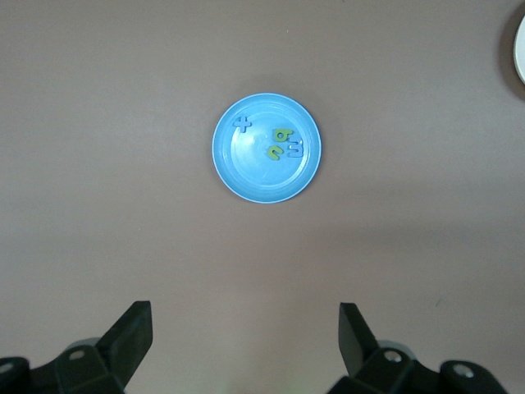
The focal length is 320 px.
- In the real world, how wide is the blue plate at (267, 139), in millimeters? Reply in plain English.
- The width of the blue plate at (267, 139) is 199 millimeters.
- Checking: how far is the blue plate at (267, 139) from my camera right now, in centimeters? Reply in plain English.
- In this image, the depth of the blue plate at (267, 139) is roughly 59.6 centimeters.
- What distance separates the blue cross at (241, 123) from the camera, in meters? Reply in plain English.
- Seen from the camera, the blue cross at (241, 123) lies at a depth of 0.591 meters.
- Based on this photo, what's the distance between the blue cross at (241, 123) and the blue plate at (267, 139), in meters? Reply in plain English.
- Measured in 3D, the distance from the blue cross at (241, 123) to the blue plate at (267, 139) is 0.056 meters.
